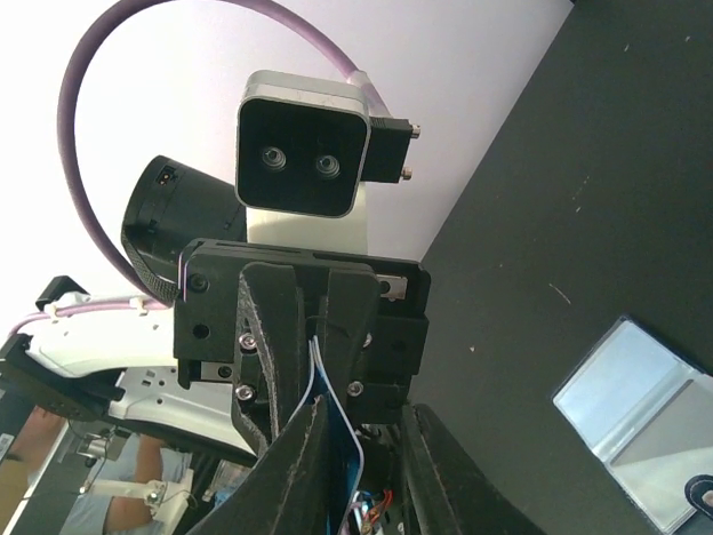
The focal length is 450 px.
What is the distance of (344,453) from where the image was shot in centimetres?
9.4

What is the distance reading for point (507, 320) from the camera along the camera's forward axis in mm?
515

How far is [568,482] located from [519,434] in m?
0.07

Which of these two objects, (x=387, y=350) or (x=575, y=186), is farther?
(x=575, y=186)

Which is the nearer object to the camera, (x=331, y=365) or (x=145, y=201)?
(x=331, y=365)

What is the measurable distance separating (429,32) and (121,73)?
19.11 inches

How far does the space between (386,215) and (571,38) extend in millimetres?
394

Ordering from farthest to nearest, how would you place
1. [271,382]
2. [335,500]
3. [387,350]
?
[387,350], [271,382], [335,500]

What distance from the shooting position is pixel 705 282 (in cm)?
34.1

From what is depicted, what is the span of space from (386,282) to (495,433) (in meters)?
0.34

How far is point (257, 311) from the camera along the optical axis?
13.9 centimetres

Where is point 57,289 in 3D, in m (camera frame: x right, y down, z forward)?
(-0.271, 0.020, 0.398)

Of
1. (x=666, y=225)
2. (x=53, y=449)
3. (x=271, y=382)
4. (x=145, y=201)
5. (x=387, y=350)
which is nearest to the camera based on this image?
(x=271, y=382)

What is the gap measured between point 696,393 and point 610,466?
8.0 cm

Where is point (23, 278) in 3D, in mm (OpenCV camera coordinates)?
(-552, 18, 728)

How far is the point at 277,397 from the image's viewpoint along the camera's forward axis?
0.385 ft

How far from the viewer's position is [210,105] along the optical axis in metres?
0.69

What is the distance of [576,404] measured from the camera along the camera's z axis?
37.6 cm

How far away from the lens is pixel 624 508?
0.32 metres

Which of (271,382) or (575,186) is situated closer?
(271,382)

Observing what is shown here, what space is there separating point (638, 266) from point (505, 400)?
0.18 meters

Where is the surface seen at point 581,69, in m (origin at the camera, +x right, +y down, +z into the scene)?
(0.309, -0.272, 0.614)

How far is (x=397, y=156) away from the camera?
0.16 m
